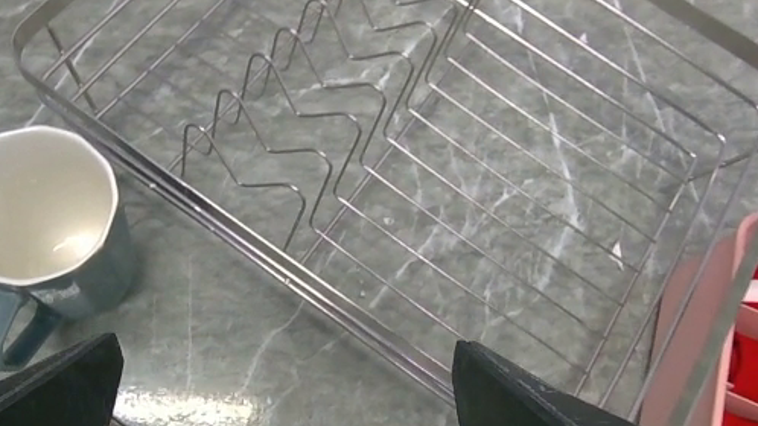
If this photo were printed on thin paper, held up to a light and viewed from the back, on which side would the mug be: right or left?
right

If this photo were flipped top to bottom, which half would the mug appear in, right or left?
left

